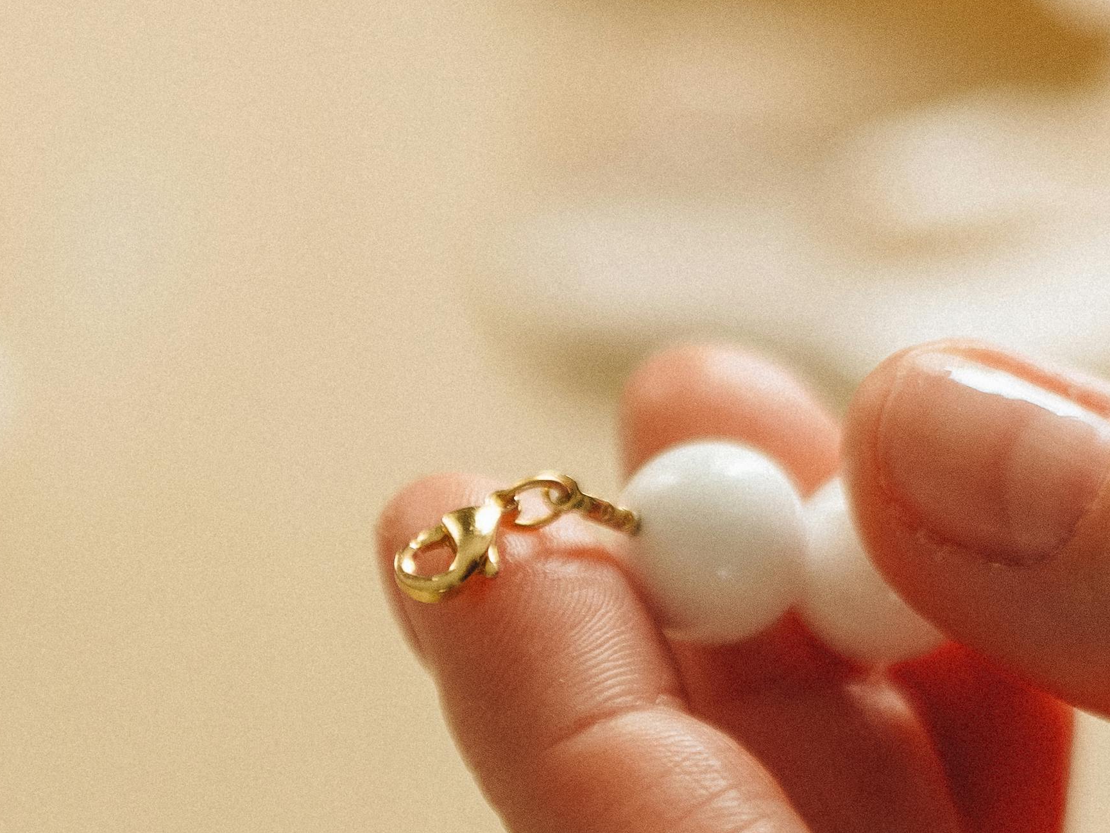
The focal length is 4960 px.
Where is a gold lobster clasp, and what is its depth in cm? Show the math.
Pixel: (482, 531)
Edges: (394, 571), (623, 503)
Span in the image = √((623 − 394)² + (571 − 503)²) = 239 px
True span ≈ 1.3 cm
Distance from the camera = focal length × true span ÷ span in the image = 4960 × 1.3 ÷ 239 = 27.0 cm
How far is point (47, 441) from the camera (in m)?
0.383
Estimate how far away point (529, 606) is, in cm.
27.4
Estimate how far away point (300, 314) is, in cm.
39.0
